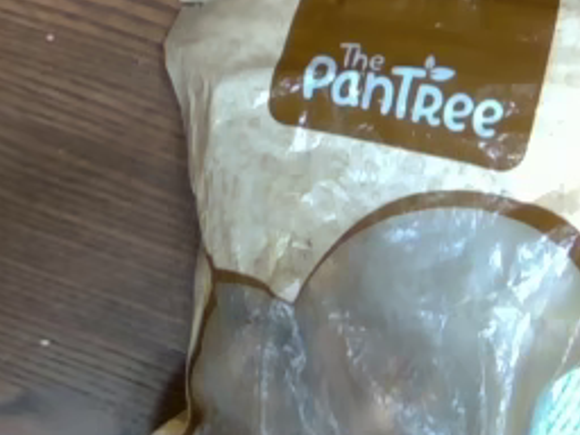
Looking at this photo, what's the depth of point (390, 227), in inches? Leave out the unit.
8.0
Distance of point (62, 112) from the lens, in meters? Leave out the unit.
0.242
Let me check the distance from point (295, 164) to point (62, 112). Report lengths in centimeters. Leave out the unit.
8.9
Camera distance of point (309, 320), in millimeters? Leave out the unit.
200
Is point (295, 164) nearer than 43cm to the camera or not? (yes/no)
Yes
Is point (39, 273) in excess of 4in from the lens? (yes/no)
Yes
